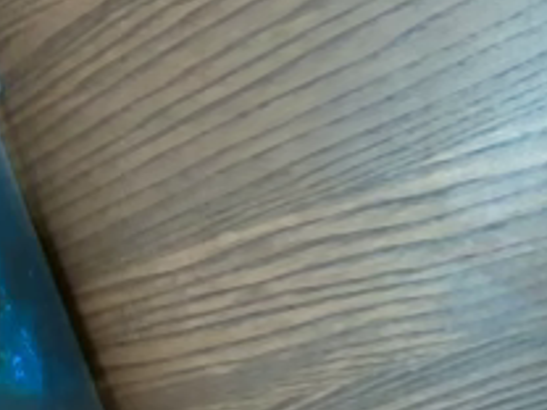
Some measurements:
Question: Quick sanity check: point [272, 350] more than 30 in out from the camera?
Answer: nope

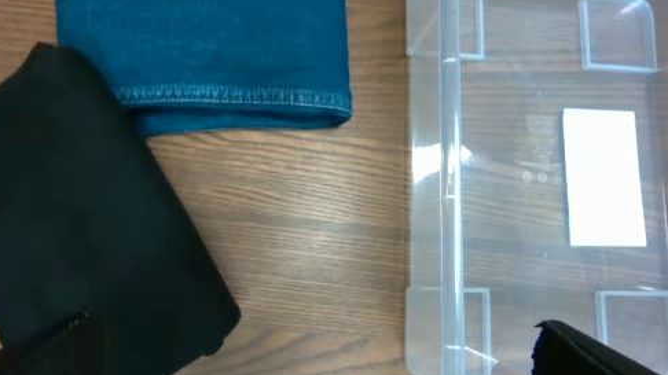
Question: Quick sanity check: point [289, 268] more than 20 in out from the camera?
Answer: nope

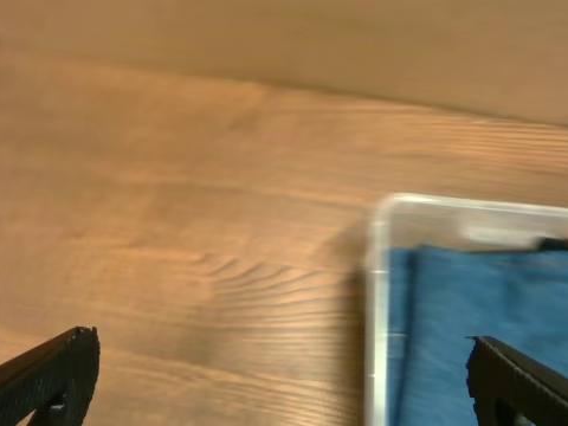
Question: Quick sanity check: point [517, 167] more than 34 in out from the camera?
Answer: nope

